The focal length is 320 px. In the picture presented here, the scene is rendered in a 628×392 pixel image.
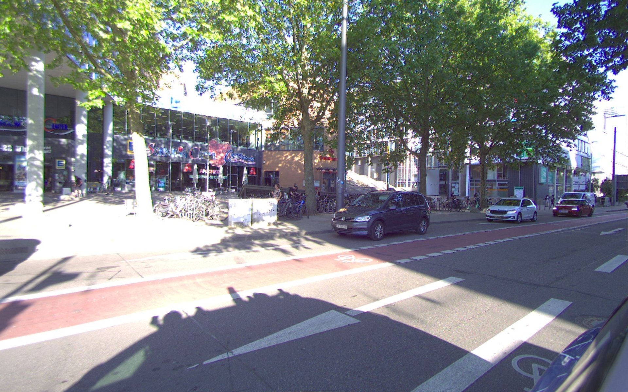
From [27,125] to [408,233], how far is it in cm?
2272

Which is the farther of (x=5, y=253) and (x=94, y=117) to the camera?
(x=94, y=117)

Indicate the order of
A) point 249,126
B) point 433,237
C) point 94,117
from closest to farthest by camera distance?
1. point 433,237
2. point 249,126
3. point 94,117

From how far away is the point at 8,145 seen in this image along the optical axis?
90.0 ft

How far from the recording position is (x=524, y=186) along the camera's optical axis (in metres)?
52.8

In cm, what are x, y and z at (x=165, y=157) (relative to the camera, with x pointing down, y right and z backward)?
(-398, -1716, -3855)

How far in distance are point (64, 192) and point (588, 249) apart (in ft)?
104

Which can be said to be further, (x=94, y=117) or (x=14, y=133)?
(x=94, y=117)

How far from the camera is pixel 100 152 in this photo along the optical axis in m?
34.6

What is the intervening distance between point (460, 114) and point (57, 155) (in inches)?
1319

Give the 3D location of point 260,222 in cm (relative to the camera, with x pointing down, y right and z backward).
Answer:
(114, -190, -1263)

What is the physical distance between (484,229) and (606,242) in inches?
156

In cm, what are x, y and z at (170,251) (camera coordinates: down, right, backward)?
(140, -344, -804)

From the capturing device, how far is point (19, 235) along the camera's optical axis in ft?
29.7

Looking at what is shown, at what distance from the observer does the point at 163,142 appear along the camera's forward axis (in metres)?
38.4

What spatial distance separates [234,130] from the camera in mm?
41633

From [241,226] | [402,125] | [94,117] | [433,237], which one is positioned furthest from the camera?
[94,117]

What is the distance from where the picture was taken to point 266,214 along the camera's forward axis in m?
12.8

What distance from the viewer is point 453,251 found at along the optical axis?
337 inches

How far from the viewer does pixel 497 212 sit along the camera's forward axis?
18.9 metres

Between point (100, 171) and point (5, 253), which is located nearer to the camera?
point (5, 253)

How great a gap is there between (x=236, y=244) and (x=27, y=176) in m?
18.6

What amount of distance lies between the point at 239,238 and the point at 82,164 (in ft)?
78.8
